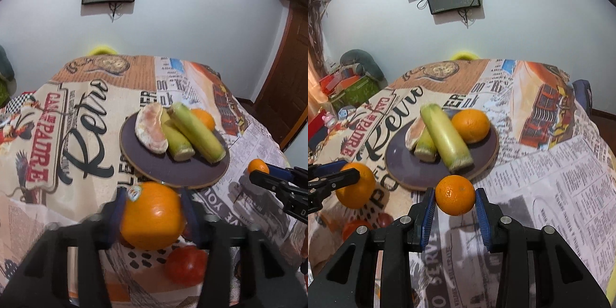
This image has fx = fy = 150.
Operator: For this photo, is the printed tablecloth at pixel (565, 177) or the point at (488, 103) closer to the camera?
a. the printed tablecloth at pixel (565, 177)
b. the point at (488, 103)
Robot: a
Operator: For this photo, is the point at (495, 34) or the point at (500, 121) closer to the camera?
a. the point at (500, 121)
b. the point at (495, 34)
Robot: a
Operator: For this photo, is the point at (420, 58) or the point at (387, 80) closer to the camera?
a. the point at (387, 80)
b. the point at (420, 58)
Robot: b
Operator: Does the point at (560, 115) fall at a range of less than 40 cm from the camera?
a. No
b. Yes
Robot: b
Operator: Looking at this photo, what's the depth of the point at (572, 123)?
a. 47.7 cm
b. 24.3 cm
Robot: b
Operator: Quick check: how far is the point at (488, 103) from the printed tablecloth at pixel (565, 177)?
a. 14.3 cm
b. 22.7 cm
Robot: b
